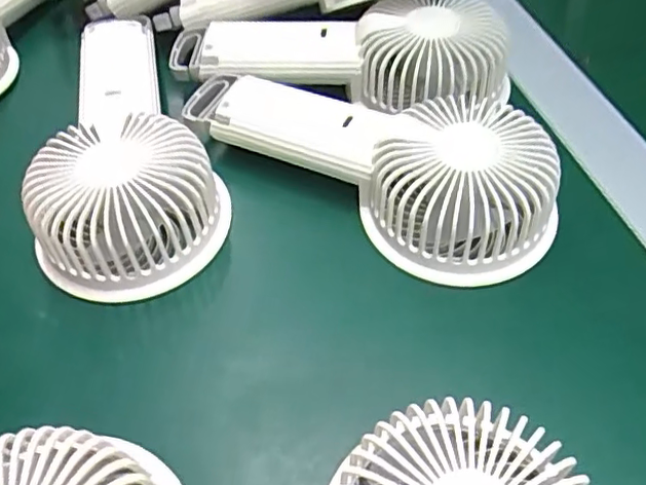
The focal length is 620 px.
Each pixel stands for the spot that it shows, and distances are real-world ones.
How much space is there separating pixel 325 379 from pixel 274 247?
68 mm

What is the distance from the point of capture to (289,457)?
23.4 cm

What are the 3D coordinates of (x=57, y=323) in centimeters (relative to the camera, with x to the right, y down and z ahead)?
(-11.3, 3.4, 26.5)

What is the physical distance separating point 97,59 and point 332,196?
13.7 centimetres

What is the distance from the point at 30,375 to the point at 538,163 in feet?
0.735

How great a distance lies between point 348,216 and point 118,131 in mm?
109

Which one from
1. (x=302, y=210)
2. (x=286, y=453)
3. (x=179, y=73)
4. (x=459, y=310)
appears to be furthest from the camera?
(x=179, y=73)

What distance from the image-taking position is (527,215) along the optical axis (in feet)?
0.859

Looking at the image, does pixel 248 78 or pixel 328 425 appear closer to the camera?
pixel 328 425

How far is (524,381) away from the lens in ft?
0.846

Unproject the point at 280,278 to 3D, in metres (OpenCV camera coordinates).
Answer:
(-0.019, 0.016, 0.277)

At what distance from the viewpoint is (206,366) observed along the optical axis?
10.17 inches

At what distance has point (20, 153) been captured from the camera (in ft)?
1.089

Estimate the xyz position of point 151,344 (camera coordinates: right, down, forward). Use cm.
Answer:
(-7.2, 4.3, 26.1)

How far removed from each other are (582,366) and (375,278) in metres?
0.093

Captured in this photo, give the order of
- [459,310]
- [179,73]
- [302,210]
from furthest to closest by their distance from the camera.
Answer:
1. [179,73]
2. [302,210]
3. [459,310]

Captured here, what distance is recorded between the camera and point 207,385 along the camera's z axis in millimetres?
254

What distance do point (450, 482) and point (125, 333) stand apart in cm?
14.8

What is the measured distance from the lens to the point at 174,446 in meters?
0.239

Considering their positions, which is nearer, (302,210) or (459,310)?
(459,310)

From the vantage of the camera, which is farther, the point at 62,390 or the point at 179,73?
the point at 179,73

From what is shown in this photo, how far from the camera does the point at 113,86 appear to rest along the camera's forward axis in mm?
295

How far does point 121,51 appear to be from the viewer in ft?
1.036
